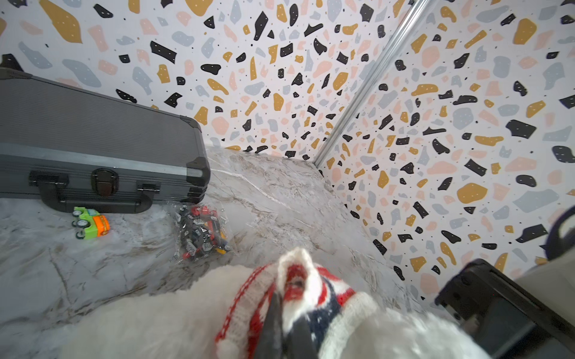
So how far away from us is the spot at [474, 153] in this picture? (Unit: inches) 23.5 inches
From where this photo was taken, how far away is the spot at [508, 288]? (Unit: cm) 15.8 centimetres
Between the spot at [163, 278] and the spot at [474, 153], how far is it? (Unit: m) 0.842 metres
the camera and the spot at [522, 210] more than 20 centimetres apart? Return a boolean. true
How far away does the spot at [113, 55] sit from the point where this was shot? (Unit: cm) 43.3 centimetres
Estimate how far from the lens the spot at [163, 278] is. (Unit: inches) 13.0 inches
